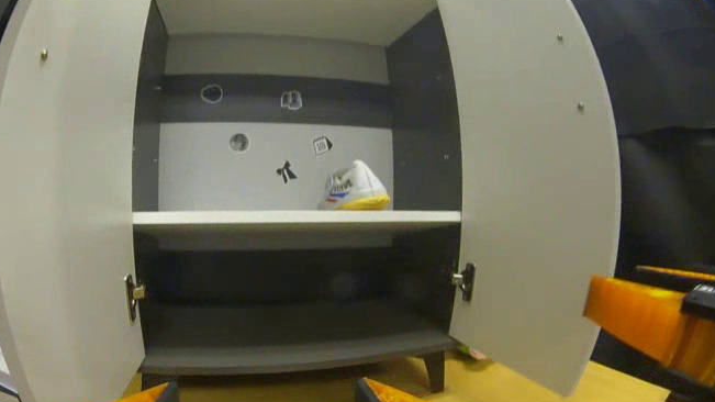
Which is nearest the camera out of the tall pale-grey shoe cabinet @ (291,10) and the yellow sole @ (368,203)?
yellow sole
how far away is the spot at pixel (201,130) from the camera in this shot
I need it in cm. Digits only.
60.5
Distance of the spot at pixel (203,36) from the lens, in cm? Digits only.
59.1
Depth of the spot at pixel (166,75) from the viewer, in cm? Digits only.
57.2
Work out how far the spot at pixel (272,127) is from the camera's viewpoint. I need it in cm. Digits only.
65.5
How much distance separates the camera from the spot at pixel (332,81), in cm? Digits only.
69.0
